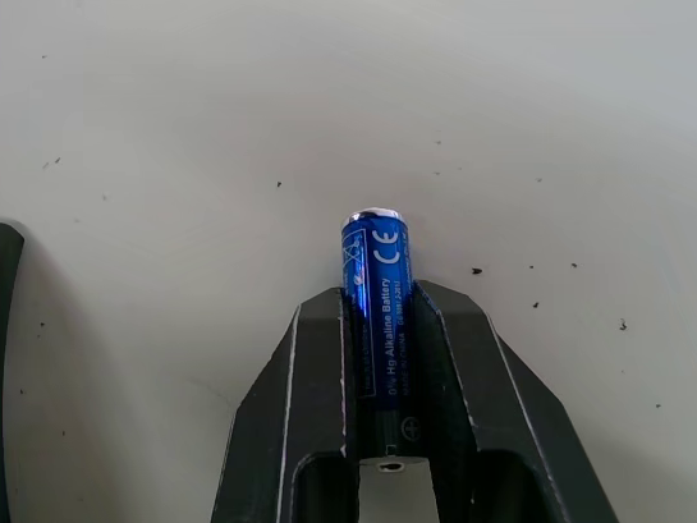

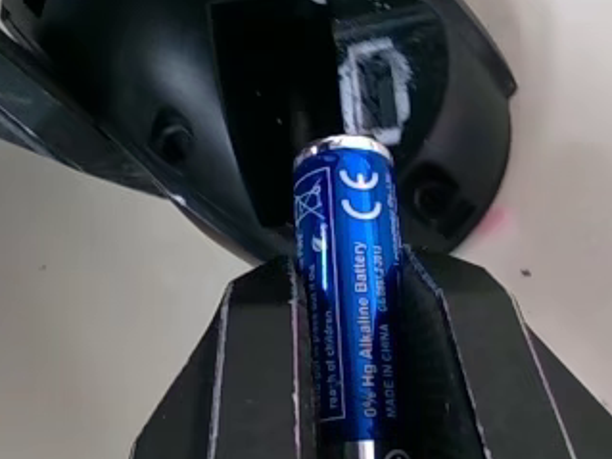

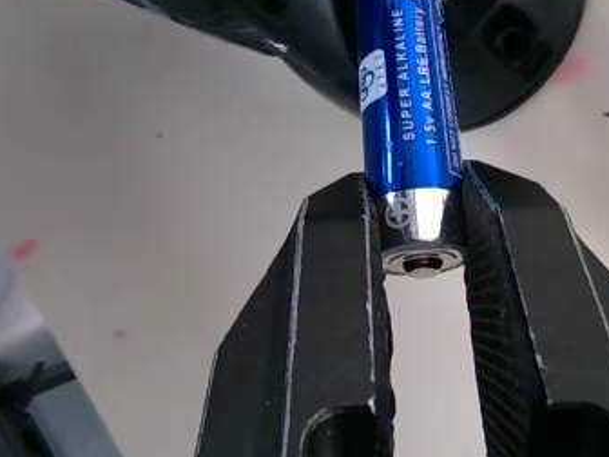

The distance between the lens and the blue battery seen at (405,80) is 0.10 m.
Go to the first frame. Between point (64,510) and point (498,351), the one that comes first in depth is point (498,351).
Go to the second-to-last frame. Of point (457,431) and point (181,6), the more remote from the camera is point (181,6).
